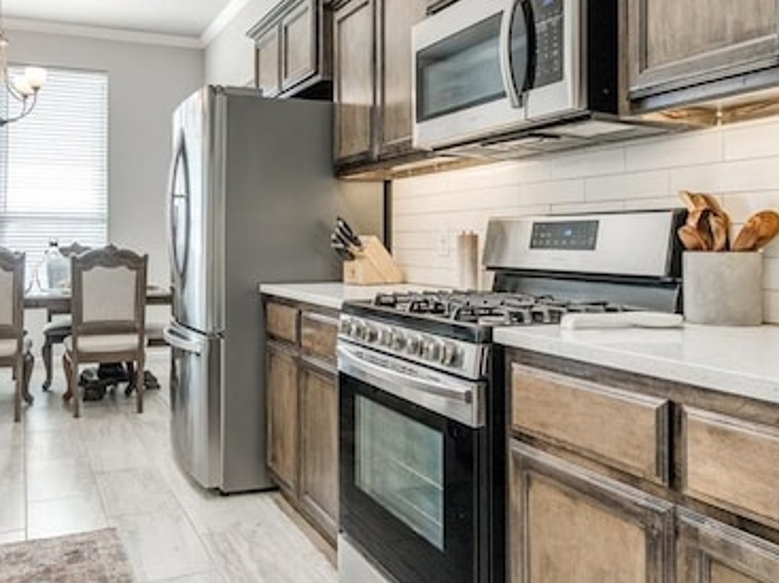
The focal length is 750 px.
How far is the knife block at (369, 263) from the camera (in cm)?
330.9
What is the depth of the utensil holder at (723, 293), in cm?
170.9
